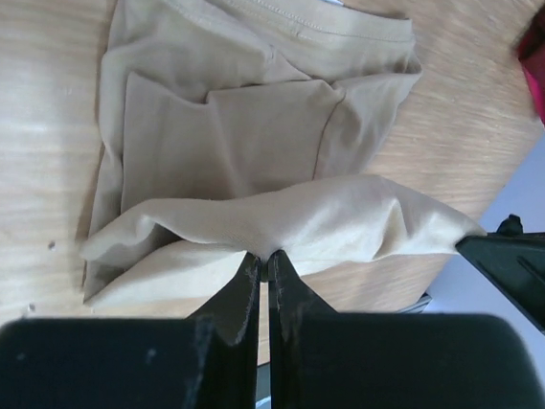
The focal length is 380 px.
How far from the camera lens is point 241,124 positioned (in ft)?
0.862

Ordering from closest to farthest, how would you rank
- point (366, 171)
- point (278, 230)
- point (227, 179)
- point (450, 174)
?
point (278, 230)
point (227, 179)
point (366, 171)
point (450, 174)

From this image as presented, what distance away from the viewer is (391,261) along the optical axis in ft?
1.903

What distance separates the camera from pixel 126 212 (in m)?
0.232

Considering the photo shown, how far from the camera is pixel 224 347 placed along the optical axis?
4.4 centimetres

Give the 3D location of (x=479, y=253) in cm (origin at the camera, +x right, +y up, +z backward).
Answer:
(14.1, -3.3, -25.4)

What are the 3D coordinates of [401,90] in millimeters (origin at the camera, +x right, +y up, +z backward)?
(113, 100, -326)

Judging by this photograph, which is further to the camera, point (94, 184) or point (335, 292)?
point (335, 292)

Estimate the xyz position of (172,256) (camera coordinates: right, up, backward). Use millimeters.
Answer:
(-65, -34, -245)

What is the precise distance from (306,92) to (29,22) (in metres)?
0.173

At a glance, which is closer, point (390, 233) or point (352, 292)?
point (390, 233)

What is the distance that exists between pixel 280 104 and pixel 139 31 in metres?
0.108

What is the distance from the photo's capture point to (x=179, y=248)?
24.3 centimetres

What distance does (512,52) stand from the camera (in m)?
0.409

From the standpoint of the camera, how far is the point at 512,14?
0.367 metres

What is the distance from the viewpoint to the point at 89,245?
0.809ft

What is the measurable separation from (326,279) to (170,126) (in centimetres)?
32.5

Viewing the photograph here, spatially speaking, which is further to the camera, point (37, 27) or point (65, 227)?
point (65, 227)

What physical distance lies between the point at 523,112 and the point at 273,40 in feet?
1.480

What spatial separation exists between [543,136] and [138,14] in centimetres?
69.5

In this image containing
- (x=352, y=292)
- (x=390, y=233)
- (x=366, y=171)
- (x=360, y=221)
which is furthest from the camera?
(x=352, y=292)

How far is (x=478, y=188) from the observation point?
59.8 centimetres

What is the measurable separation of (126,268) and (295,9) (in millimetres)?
211
